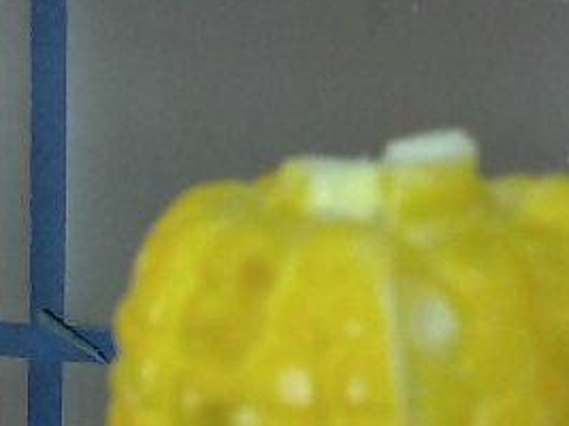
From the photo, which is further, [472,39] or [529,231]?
[472,39]

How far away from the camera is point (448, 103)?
254mm

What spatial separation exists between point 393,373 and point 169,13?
0.19m

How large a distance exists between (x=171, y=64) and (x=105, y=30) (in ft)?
0.07

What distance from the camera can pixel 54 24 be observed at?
26.3 cm

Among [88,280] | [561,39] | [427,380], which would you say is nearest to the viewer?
[427,380]

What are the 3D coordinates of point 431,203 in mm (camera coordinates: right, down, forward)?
(14, -1, 96)

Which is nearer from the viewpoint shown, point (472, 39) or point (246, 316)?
point (246, 316)

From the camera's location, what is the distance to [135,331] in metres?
0.10

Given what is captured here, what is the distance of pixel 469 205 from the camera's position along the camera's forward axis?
0.10 meters

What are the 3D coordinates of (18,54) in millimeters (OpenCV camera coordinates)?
(-71, -42, 265)

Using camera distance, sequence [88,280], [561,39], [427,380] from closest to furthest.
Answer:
[427,380]
[561,39]
[88,280]

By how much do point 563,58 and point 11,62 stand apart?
144 millimetres

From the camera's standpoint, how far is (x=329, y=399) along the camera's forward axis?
0.292 feet

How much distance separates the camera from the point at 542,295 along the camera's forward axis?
0.09 meters

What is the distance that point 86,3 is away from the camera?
262mm

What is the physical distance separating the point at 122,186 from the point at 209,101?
0.03 metres

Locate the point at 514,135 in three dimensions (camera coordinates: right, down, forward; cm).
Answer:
(5.9, -2.0, 25.3)

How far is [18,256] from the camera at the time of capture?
0.27 meters

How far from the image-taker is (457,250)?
0.09 meters

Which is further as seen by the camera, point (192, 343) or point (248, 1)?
point (248, 1)

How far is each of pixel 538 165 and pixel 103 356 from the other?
5.01 inches
